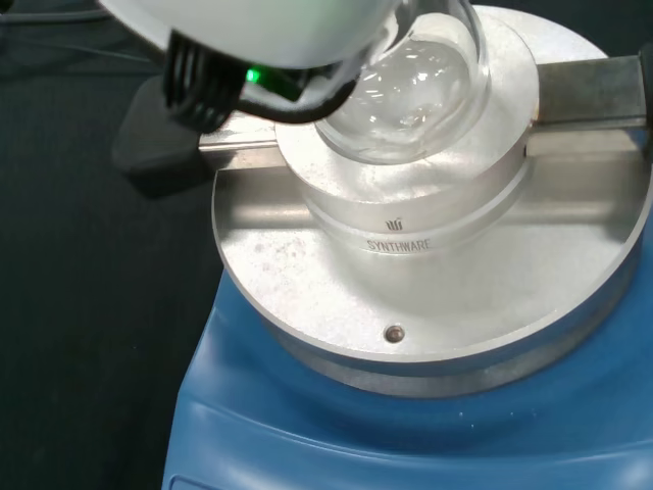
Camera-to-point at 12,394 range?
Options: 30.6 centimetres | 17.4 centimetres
30.6 centimetres
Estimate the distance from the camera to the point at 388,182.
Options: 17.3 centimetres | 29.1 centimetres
17.3 centimetres
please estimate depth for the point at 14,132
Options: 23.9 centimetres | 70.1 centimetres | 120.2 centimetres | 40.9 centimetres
40.9 centimetres
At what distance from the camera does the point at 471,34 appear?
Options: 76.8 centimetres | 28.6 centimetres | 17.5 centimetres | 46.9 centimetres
17.5 centimetres
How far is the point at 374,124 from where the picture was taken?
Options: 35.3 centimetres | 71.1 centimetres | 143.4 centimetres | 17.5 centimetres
17.5 centimetres
